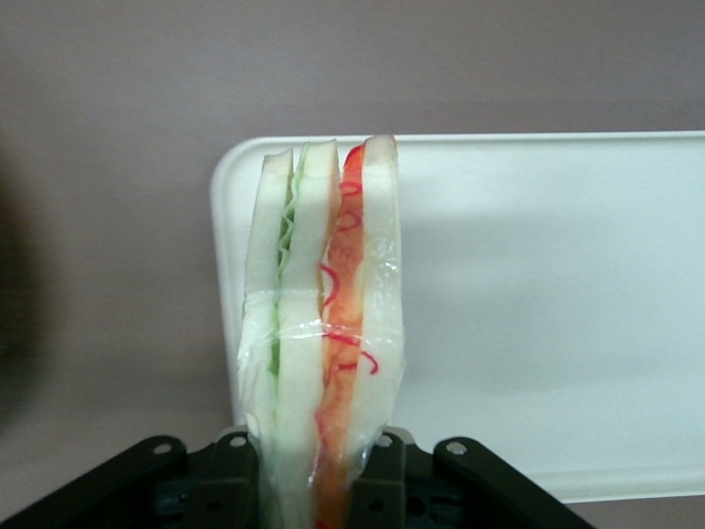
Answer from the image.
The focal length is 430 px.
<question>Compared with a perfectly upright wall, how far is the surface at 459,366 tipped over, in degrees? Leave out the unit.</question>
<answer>89</answer>
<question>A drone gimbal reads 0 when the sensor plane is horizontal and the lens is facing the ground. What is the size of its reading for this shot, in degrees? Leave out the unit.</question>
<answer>13</answer>
